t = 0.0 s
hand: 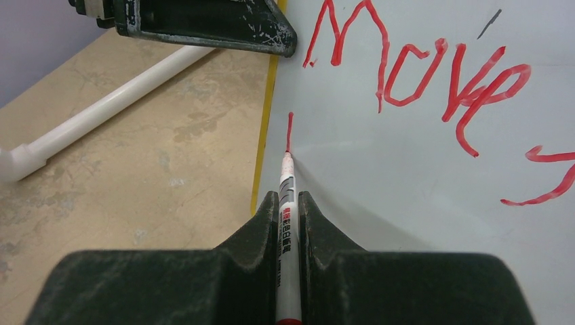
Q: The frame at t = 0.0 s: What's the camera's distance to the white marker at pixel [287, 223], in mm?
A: About 103 millimeters
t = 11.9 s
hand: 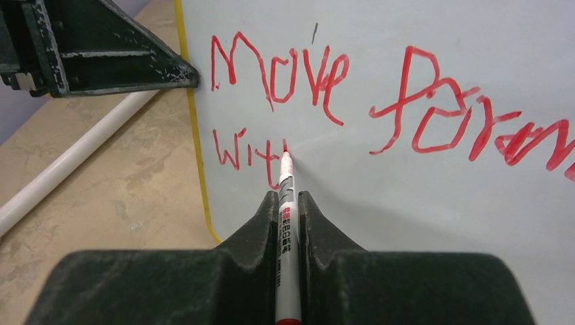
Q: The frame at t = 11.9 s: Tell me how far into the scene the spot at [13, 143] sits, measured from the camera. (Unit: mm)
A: About 482 millimeters
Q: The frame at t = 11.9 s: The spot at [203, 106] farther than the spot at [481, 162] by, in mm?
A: About 80 millimeters
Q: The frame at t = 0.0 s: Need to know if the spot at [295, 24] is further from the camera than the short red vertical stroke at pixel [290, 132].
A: No
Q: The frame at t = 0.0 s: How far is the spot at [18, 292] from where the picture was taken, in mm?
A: About 303 millimeters
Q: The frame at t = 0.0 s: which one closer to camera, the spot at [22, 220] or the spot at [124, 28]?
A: The spot at [124, 28]
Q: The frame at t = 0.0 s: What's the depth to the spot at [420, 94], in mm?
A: About 138 millimeters
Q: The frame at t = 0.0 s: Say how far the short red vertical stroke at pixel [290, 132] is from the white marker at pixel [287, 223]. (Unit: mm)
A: About 109 millimeters
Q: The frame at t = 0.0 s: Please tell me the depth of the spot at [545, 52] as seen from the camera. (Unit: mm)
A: About 104 millimeters
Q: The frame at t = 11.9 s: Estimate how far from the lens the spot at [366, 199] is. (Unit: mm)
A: About 202 millimeters
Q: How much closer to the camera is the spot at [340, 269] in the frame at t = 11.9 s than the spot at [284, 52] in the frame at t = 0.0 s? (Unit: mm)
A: 132 millimeters
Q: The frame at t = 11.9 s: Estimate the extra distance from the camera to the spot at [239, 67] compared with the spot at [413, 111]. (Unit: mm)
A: About 41 millimeters
